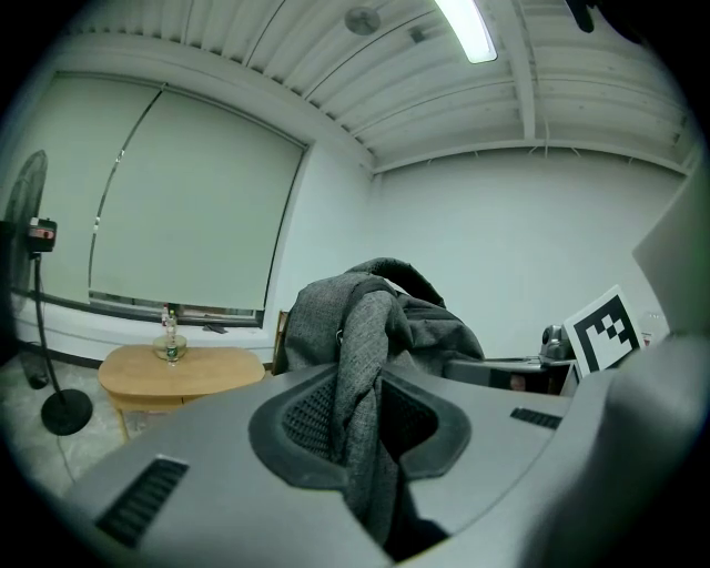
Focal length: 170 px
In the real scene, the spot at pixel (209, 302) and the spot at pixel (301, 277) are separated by 4 feet, point to point.
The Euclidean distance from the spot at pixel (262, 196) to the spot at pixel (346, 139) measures 5 feet.
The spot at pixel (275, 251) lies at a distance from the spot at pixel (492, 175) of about 9 feet.
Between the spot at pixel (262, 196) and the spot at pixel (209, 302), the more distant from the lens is the spot at pixel (262, 196).
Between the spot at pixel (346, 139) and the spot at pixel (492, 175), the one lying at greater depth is the spot at pixel (346, 139).
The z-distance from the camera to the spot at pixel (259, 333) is 6 feet.
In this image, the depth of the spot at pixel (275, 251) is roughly 6 feet.
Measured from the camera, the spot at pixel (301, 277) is 7 feet away.
